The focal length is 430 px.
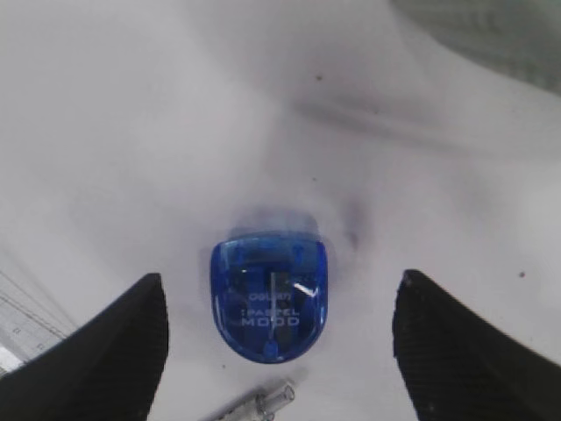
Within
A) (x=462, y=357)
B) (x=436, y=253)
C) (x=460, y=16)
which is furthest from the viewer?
(x=436, y=253)

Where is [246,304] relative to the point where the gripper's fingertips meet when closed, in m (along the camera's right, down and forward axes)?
(-0.010, 0.008, 0.009)

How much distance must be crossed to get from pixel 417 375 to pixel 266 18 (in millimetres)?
101

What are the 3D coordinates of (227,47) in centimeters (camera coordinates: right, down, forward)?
(-1.6, -4.2, 12.5)

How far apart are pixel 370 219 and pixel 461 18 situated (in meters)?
0.064

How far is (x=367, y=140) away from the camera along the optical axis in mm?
133

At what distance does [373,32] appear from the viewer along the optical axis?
123 mm

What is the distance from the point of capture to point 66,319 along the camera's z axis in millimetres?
155

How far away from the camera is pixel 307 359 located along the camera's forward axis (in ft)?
0.522

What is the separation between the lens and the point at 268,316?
13.1 centimetres

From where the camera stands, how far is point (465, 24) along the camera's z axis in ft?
0.394

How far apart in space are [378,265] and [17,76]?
127 mm

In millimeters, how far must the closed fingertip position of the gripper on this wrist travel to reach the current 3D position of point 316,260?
16

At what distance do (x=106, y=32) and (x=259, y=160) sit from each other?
0.186 feet

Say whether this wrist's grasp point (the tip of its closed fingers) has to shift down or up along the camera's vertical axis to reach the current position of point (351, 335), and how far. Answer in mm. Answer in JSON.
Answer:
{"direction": "down", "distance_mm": 25}

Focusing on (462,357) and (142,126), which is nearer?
(462,357)

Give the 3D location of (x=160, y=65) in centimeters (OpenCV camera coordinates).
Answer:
(-3.5, -3.8, 12.6)

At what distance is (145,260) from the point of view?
0.147 metres

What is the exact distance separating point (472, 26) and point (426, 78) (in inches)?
0.70

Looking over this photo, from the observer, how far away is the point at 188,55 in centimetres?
12.5

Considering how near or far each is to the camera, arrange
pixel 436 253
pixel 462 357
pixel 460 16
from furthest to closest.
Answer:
pixel 436 253, pixel 460 16, pixel 462 357

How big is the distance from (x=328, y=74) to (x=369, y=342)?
0.312 feet

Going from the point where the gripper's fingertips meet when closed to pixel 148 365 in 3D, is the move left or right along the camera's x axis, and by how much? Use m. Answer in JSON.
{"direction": "left", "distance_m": 0.031}

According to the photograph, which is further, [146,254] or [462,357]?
[146,254]

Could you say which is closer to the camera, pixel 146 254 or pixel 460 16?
pixel 460 16

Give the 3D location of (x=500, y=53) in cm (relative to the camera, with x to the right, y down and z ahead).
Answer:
(6.2, -4.0, 12.4)

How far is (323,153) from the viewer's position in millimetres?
134
